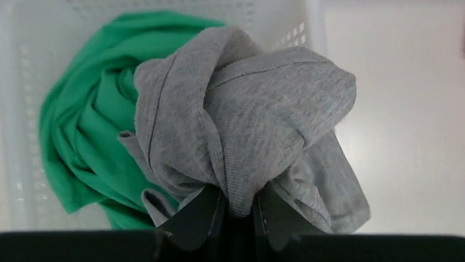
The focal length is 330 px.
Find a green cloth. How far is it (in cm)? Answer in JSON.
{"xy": [87, 108], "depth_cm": 25.9}
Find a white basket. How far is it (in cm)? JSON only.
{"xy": [47, 14], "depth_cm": 26.8}
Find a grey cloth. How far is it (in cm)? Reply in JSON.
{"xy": [234, 116], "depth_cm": 12.8}
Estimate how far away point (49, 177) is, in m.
0.259
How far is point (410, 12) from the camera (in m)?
0.363
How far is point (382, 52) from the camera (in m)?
0.364
